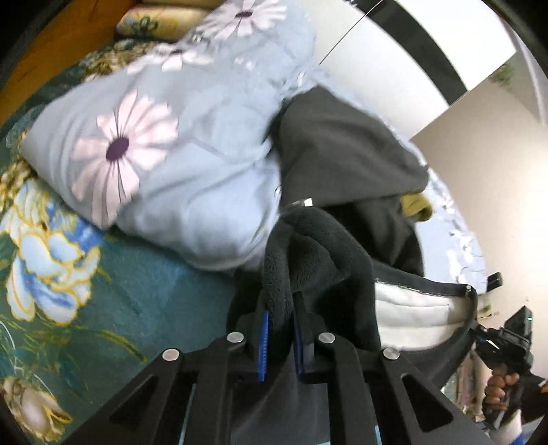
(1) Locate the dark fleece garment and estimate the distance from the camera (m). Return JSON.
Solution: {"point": [318, 253], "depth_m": 0.124}
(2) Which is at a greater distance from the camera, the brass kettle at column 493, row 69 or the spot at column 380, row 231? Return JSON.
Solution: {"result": null}
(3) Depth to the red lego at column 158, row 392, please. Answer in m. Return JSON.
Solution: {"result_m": null}
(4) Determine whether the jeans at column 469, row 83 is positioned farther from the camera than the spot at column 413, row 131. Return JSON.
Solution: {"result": null}
